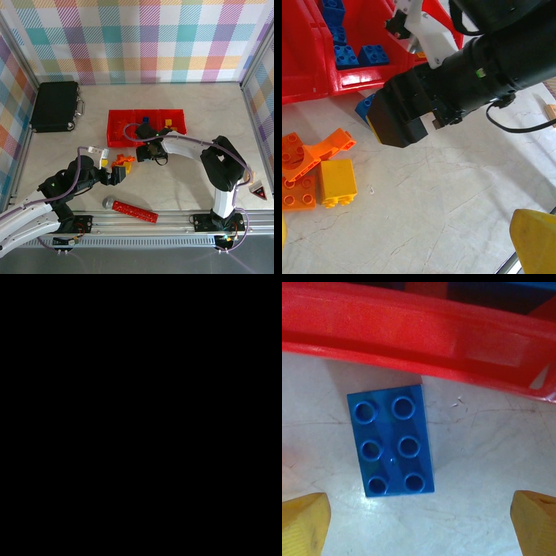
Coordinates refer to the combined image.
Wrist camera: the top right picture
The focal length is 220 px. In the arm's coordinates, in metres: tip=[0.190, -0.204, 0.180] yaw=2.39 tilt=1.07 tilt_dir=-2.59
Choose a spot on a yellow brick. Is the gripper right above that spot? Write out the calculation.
Yellow brick: pixel (337, 181)
Spot straight below the gripper: (324, 253)
Error right in the picture ≈ -0.002 m
Error up in the picture ≈ 0.062 m
Picture right, in the arm's axes = (cos(yaw), sin(yaw)) = (cos(2.39), sin(2.39)) = (-0.731, 0.683)
Picture up, in the arm's axes = (-sin(yaw), cos(yaw)) = (-0.683, -0.731)
Move = error right × picture right + error up × picture up = -0.002 × (-0.731, 0.683) + 0.062 × (-0.683, -0.731) = (-0.041, -0.047) m
Target = tip + move = (0.190, -0.204) + (-0.041, -0.047) = (0.149, -0.251) m
Distance to move = √((-0.041)² + (-0.047)²) = 0.062 m
Lined up (within 0.02 m)? 0.062 ≥ 0.02, so no
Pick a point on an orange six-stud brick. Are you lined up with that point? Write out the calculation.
Orange six-stud brick: pixel (288, 191)
Spot straight below the gripper: (324, 253)
Error right in the picture ≈ -0.046 m
Error up in the picture ≈ 0.050 m
Picture right, in the arm's axes = (cos(yaw), sin(yaw)) = (cos(2.39), sin(2.39)) = (-0.731, 0.683)
Picture up, in the arm's axes = (-sin(yaw), cos(yaw)) = (-0.683, -0.731)
Move = error right × picture right + error up × picture up = -0.046 × (-0.731, 0.683) + 0.050 × (-0.683, -0.731) = (-0.001, -0.068) m
Target = tip + move = (0.190, -0.204) + (-0.001, -0.068) = (0.189, -0.272) m
Distance to move = √((-0.001)² + (-0.068)²) = 0.068 m
Lined up (within 0.02 m)? 0.068 ≥ 0.02, so no
